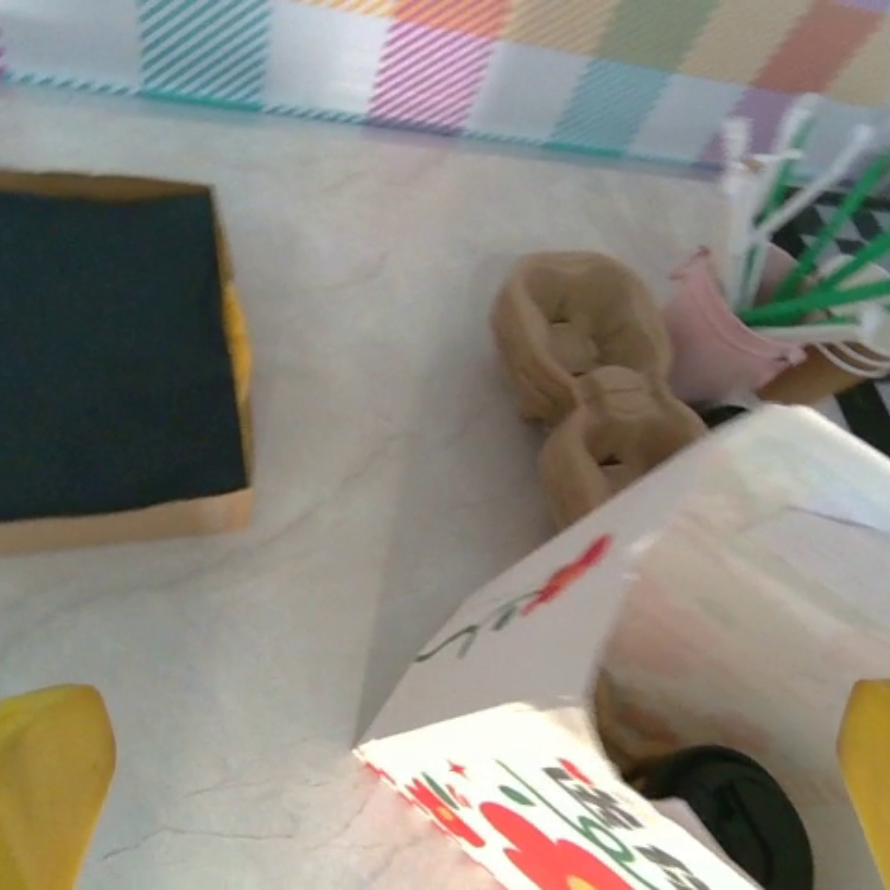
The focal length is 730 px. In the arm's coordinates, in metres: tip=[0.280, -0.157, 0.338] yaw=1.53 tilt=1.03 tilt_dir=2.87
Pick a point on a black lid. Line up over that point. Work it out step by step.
Black lid: at (744, 807)
Spot straight below the gripper: (236, 837)
Error right in the image ≈ 0.206 m
Error up in the image ≈ 0.009 m
Image right, in the arm's axes = (cos(yaw), sin(yaw)) = (cos(1.53), sin(1.53)) = (0.041, 0.999)
Image up, in the arm's axes = (-sin(yaw), cos(yaw)) = (-0.999, 0.041)
Move = error right × image right + error up × image up = 0.206 × (0.041, 0.999) + 0.009 × (-0.999, 0.041) = (-0.001, 0.206) m
New position = tip + move = (0.280, -0.157) + (-0.001, 0.206) = (0.279, 0.049) m
Distance to move = √((-0.001)² + 0.206²) = 0.206 m
Already lined up (within 0.02 m)? 0.206 ≥ 0.02, so no
